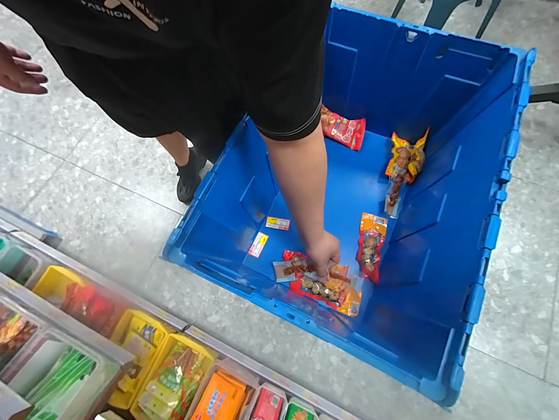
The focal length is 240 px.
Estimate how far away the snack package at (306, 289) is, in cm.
58.2
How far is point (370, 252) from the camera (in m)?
0.60
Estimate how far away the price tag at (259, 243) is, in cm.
64.0
